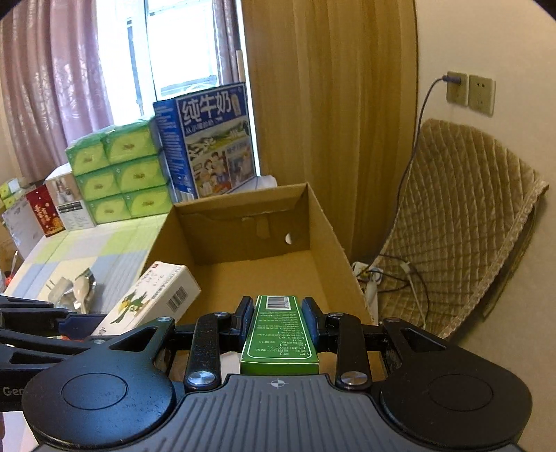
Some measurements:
- At what distance from the camera does the green box @ column 280, row 339 appear? Tell me briefly.
- About 96 millimeters.
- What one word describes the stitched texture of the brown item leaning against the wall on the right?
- Quilted
- Give an estimate of the distance between the green box @ column 280, row 339 and pixel column 261, row 122. Tell me briefly.
- Somewhere around 653 millimeters.
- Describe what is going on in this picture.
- A black gripper holds a small green packet over an open cardboard box on a table. Other boxes and packets stand on the table to the left, near a bright window with curtains. On the right, a quilted brown item leans against the wall below some sockets.
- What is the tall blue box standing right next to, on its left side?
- It is standing next to a stack of green packs.
